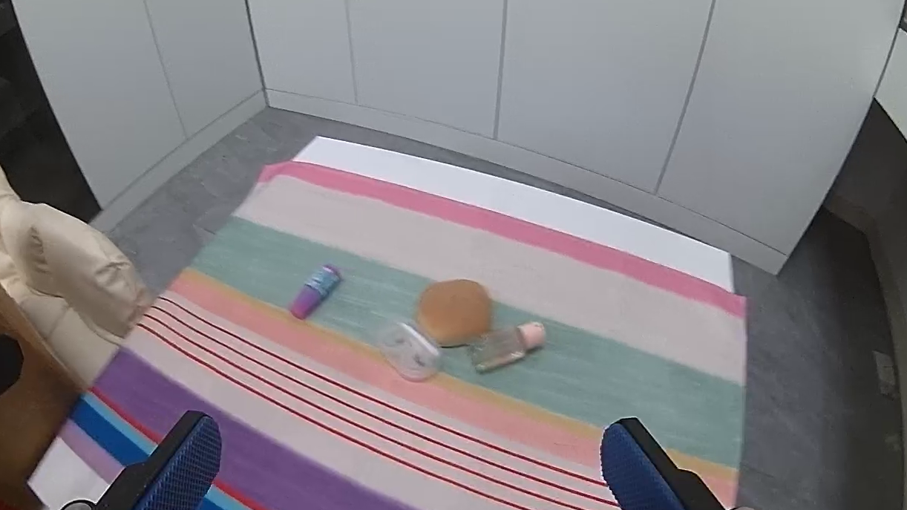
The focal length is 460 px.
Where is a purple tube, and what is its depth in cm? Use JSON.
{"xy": [315, 290], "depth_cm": 39.8}
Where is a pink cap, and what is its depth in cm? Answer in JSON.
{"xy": [534, 334], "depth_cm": 35.3}
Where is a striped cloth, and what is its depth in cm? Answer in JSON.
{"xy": [406, 509], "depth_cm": 29.0}
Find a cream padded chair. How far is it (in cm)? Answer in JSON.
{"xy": [35, 257], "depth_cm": 42.2}
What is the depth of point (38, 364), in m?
0.288
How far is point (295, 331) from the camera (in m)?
0.388
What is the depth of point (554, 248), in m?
0.443
